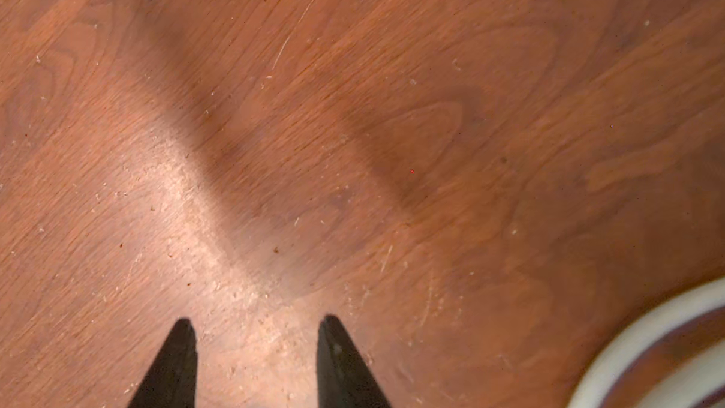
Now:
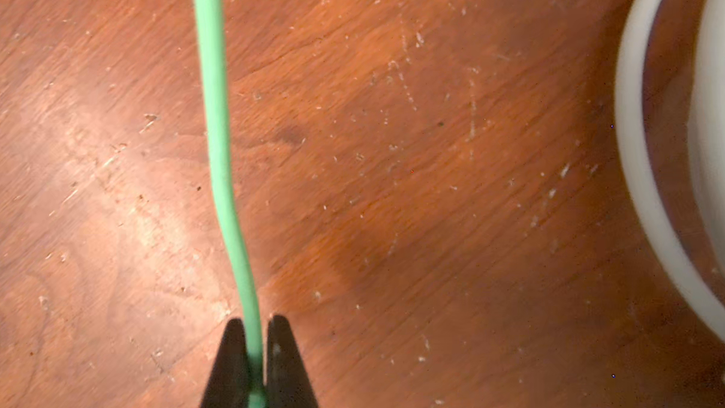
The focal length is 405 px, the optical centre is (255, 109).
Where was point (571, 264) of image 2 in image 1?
out of view
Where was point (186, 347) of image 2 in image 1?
out of view
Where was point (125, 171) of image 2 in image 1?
hidden
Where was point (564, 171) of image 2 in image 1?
out of view
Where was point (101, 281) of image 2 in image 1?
out of view
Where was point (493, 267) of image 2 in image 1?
out of view
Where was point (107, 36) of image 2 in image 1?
[129, 295]
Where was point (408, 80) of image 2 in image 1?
hidden
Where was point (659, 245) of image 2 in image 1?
out of view
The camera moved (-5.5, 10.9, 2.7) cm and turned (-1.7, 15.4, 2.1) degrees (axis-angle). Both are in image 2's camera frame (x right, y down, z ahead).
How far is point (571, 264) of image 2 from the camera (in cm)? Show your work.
Match in image 1: out of view, so can't triangulate
Depth ≈ 13.7 cm
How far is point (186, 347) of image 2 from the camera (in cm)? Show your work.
Match in image 1: out of view, so can't triangulate
Depth ≈ 14.9 cm
